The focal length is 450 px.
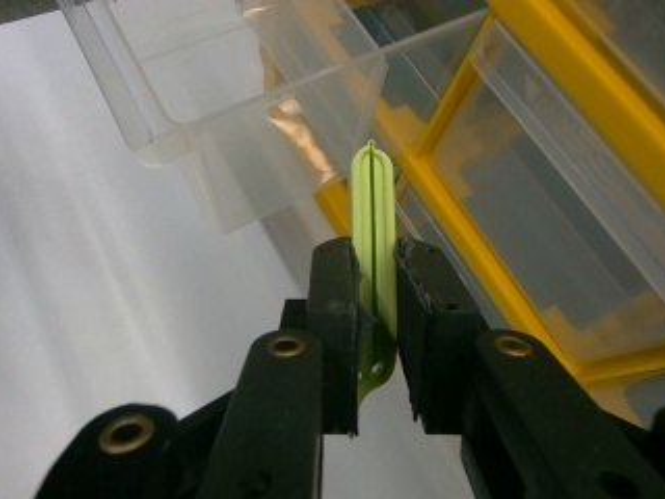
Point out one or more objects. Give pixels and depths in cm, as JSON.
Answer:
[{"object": "pulled-out drawer", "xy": [229, 115], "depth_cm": 12.6}, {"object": "organizer", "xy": [614, 188], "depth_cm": 13.2}]

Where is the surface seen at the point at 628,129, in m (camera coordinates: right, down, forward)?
(0.081, -0.033, 0.123)

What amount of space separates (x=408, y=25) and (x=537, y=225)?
5.91 inches

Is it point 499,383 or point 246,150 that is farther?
point 246,150

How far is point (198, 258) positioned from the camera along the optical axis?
0.309m

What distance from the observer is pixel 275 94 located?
0.129 m

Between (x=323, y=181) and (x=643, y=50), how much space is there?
120 mm

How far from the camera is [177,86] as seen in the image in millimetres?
228

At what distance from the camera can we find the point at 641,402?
165 millimetres

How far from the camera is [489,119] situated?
17.6cm

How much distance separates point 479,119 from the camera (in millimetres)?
181

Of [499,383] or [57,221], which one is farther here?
[57,221]

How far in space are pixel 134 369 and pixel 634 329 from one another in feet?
0.853

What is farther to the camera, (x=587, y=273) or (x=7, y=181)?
(x=7, y=181)

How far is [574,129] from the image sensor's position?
0.137 meters

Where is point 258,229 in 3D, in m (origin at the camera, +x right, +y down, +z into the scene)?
(-0.053, -0.014, 0.324)

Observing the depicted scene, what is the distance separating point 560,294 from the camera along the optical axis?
181 millimetres

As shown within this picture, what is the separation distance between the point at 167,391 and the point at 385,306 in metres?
0.226
